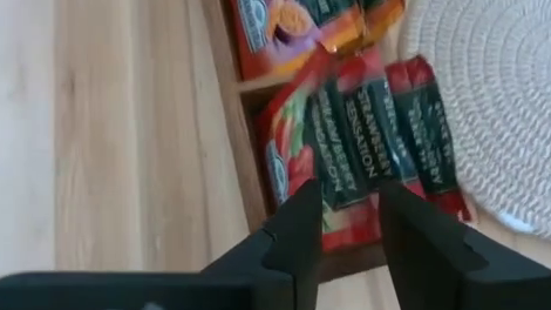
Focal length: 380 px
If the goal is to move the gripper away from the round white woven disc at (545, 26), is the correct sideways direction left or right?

left

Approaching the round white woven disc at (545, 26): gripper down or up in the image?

up

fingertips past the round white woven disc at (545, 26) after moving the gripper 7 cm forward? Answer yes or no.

no

